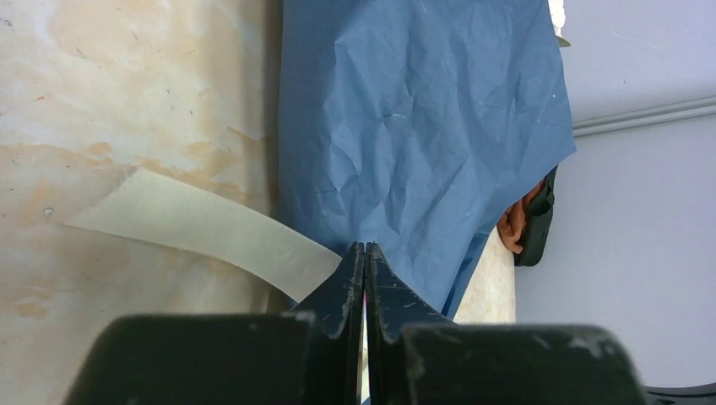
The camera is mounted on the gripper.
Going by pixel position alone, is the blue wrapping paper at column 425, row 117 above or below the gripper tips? Above
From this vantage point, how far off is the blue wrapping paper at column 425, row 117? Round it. 17 cm
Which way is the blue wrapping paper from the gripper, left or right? Right
